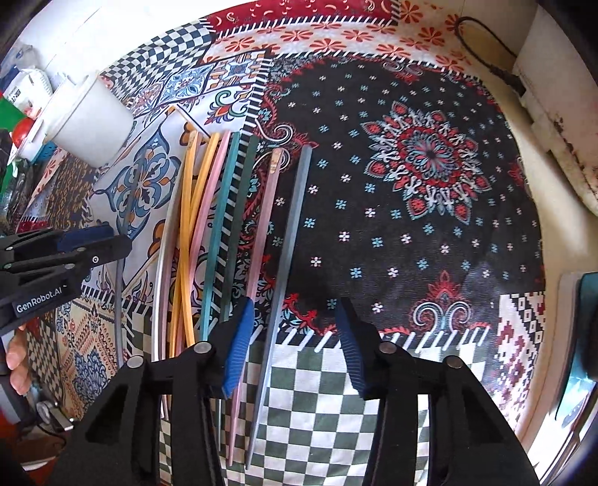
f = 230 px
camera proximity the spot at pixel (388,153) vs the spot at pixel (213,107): spot at pixel (388,153)
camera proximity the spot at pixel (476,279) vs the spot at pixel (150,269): spot at pixel (476,279)
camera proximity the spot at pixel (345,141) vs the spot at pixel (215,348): spot at pixel (215,348)
